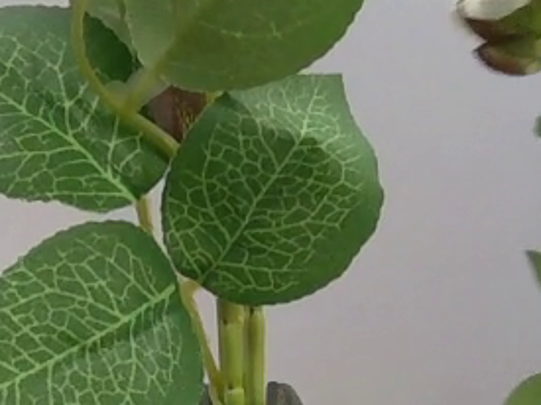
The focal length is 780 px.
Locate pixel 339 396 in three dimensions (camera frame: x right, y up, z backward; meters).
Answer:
(0.066, -0.187, -0.733)

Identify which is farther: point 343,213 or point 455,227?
point 455,227

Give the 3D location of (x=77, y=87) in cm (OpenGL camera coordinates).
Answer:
(-2.8, 1.6, -11.4)

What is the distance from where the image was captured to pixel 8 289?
0.10 metres

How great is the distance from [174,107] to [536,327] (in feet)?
1.96

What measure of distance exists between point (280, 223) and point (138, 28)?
0.03 m

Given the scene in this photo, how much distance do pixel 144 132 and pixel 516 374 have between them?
2.013 ft

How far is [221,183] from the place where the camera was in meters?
0.11

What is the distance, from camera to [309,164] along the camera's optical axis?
0.12 meters

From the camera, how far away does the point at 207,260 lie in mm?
113

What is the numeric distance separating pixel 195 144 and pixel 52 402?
41mm

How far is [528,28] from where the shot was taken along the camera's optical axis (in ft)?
1.11

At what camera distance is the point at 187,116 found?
0.381 ft

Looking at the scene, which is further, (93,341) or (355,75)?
(355,75)

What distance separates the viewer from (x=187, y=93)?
0.12 metres

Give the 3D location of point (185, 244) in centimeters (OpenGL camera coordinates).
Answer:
(-1.2, -0.6, -11.3)

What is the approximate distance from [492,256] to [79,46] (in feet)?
1.93

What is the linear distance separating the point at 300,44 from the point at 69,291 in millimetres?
45

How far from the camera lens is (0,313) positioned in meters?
0.10

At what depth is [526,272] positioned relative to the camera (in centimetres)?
64.9
